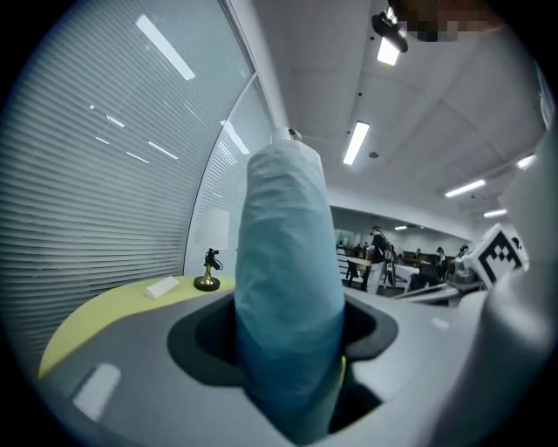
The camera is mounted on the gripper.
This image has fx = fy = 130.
Question: How far from the surface at (400, 195) is the surface at (383, 209) (cm)? Round it. Don't use digits.
Answer: seventy-five centimetres

Question: what is distance of the surface at (381, 119) to the camera
Use cm. Round it. Don't use digits.
Answer: one hundred ninety-two centimetres

Question: i need the depth for the surface at (383, 209)
Use cm. Round it. Don't use digits.
Answer: three hundred twenty-six centimetres

